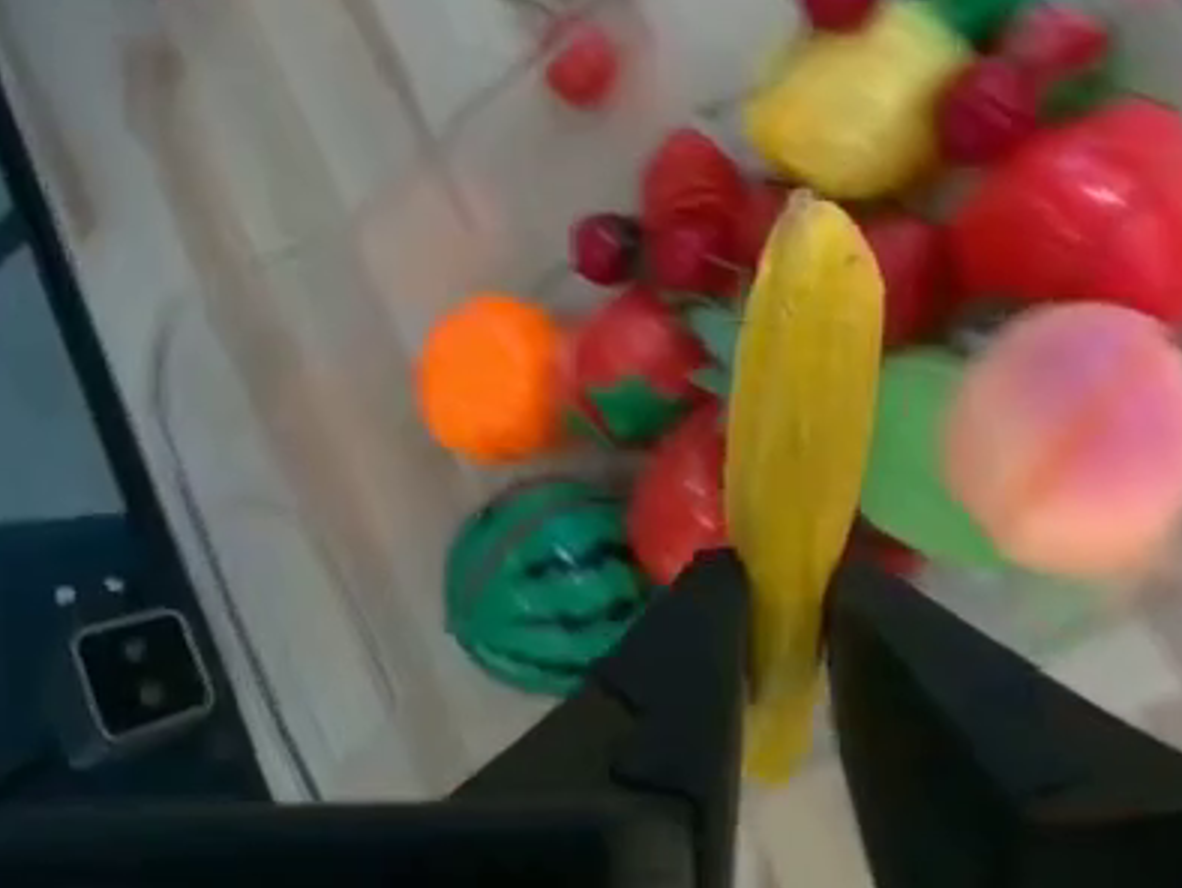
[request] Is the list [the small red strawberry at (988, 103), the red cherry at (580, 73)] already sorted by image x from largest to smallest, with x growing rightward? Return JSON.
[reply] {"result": "yes"}
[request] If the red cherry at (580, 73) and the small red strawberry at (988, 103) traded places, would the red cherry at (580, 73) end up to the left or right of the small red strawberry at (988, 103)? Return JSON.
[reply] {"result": "right"}
